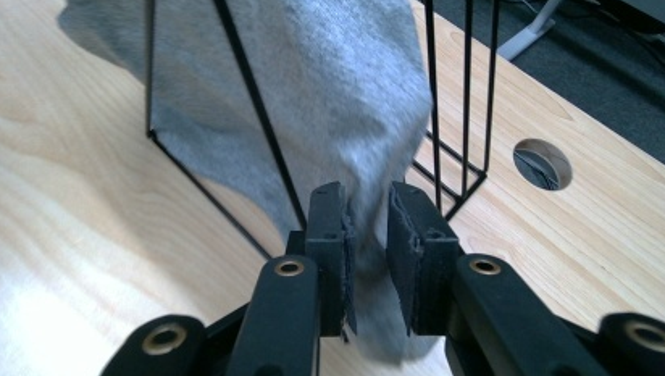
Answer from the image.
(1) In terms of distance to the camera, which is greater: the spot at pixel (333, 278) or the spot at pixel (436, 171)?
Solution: The spot at pixel (436, 171)
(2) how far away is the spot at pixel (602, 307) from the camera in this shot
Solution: 0.227 m
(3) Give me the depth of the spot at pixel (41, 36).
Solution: 0.279 m
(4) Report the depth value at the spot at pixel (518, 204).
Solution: 0.258 m
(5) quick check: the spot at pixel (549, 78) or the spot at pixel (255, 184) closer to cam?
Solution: The spot at pixel (255, 184)
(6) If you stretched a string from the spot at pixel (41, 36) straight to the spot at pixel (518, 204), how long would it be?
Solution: 0.394 m
